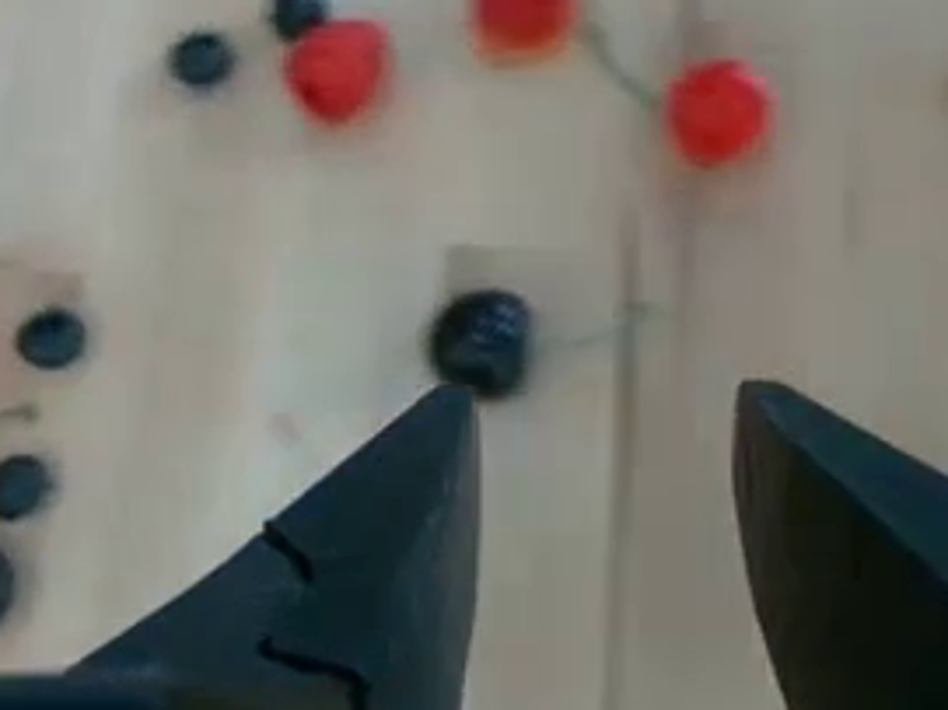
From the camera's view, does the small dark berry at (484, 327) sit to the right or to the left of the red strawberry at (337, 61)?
right
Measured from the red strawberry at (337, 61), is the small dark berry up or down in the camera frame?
down
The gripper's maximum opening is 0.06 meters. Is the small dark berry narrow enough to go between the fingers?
Yes
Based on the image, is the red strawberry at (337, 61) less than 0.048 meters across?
Yes
